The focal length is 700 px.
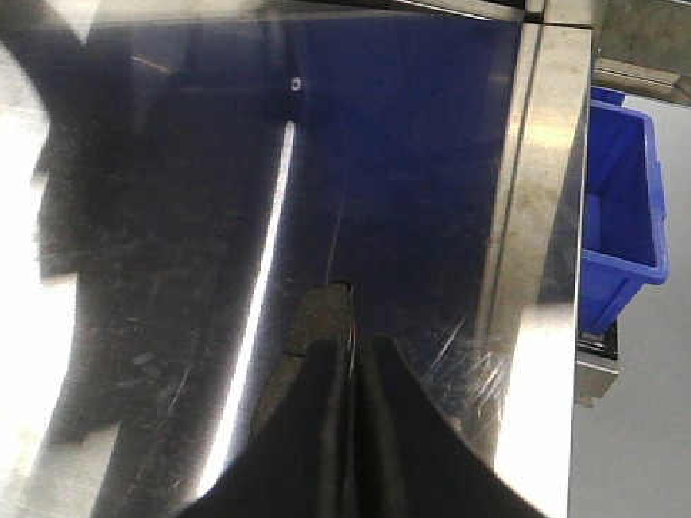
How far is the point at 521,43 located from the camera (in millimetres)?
553

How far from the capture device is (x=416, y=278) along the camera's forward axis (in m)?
0.40

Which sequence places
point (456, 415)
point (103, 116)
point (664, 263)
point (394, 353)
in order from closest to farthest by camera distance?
point (394, 353) < point (456, 415) < point (103, 116) < point (664, 263)

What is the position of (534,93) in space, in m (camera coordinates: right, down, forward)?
(0.139, -0.122, 0.509)

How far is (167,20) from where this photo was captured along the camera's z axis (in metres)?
0.60

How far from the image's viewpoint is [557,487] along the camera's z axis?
1.046 ft

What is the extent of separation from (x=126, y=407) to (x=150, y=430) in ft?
0.06

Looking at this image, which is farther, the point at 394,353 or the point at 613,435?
the point at 613,435

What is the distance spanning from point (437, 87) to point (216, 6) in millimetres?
225

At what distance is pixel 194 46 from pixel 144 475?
366 millimetres

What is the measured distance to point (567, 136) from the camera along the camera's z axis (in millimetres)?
476

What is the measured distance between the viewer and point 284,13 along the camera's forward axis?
59.8cm

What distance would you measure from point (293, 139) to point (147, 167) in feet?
0.33

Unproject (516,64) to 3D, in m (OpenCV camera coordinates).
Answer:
(0.131, -0.149, 0.533)

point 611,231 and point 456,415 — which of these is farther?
point 611,231

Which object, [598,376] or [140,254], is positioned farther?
[598,376]

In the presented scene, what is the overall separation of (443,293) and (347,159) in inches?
5.04

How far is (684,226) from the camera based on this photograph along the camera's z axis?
1423 millimetres

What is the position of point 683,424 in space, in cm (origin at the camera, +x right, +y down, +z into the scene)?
(54.3, 26.5, 115.7)

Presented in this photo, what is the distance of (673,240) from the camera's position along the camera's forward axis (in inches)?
55.15

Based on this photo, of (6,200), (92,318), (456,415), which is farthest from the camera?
(6,200)

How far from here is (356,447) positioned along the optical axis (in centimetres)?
11.0

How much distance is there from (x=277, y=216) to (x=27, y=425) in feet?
0.58
